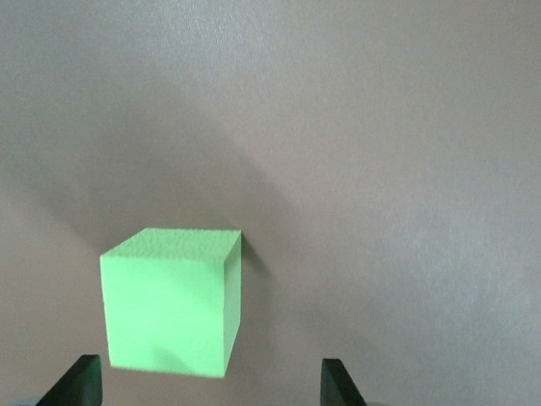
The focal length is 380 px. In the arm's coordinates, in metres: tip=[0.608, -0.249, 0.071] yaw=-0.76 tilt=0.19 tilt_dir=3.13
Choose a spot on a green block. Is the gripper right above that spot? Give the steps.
Green block: pixel (173, 302)
Going straight down, the gripper lands at: (218, 357)
Error right in the picture ~ -0.021 m
Error up in the picture ~ 0.027 m
Picture right, in the arm's axes = (cos(yaw), sin(yaw)) = (cos(-0.76), sin(-0.76)) = (0.725, -0.689)
Picture up, in the arm's axes = (-sin(yaw), cos(yaw)) = (0.689, 0.725)
Move = error right * picture right + error up * picture up = -0.021 * (0.725, -0.689) + 0.027 * (0.689, 0.725) = (0.003, 0.034) m
New position = tip + move = (0.608, -0.249) + (0.003, 0.034) = (0.611, -0.215) m
Distance to move = sqrt(0.003**2 + 0.034**2) = 0.034 m
Lined up (within 0.02 m)? 0.034 >= 0.02, so no
